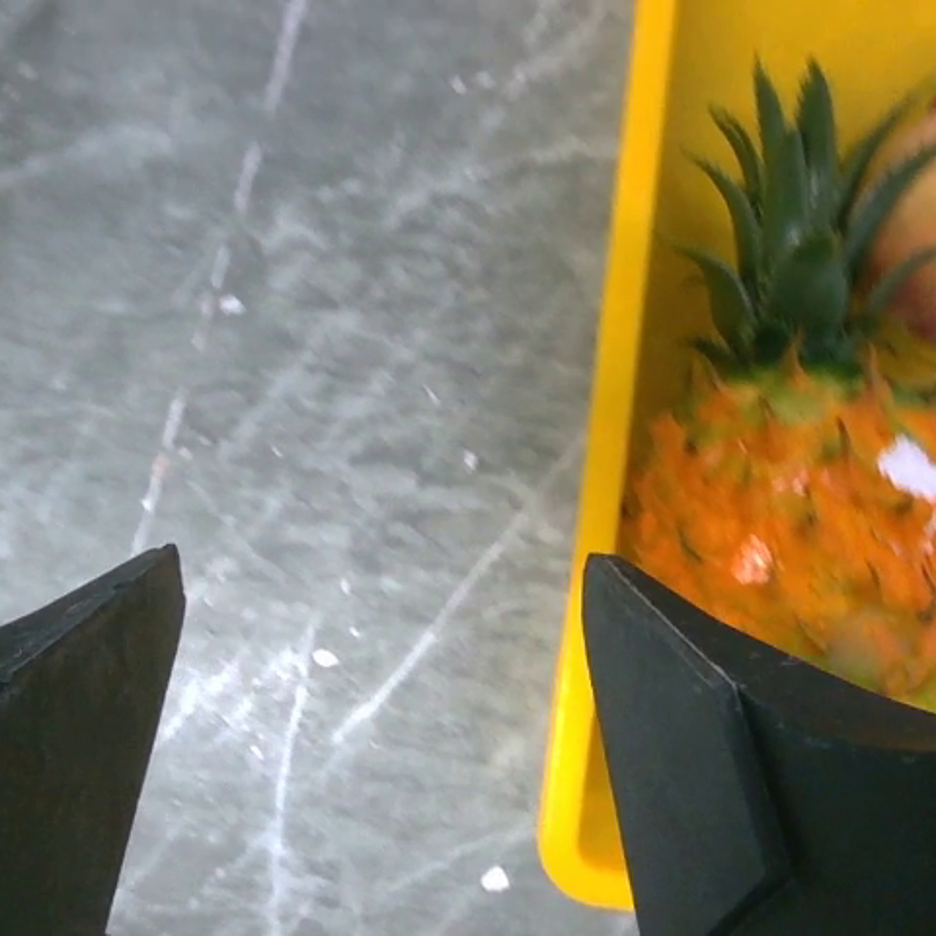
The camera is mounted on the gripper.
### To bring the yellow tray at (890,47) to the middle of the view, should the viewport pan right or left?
Right

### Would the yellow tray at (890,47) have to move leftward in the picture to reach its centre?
Yes

